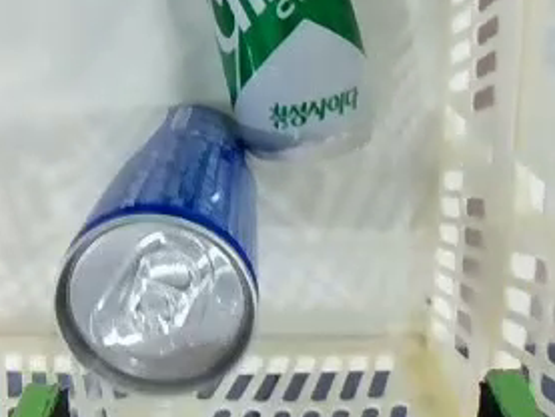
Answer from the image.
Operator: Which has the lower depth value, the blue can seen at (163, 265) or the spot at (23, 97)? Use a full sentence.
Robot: Out of the blue can seen at (163, 265) and the spot at (23, 97), closest to the camera is the blue can seen at (163, 265).
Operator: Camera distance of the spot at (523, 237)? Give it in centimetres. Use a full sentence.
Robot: In this image, the depth of the spot at (523, 237) is roughly 20.4 cm.
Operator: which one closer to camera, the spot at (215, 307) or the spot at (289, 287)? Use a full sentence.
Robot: In this photo, of the spot at (215, 307) and the spot at (289, 287), the one closer to the camera is the spot at (215, 307).
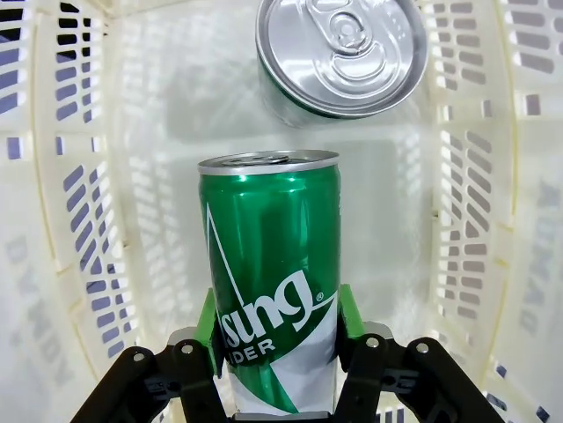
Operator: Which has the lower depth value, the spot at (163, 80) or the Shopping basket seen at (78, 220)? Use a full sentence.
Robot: Out of the spot at (163, 80) and the Shopping basket seen at (78, 220), closest to the camera is the Shopping basket seen at (78, 220).
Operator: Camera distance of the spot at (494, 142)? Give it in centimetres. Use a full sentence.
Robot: In this image, the depth of the spot at (494, 142) is roughly 14.2 cm.
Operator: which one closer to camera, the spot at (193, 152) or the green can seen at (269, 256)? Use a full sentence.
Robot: In this photo, of the spot at (193, 152) and the green can seen at (269, 256), the one closer to the camera is the green can seen at (269, 256).
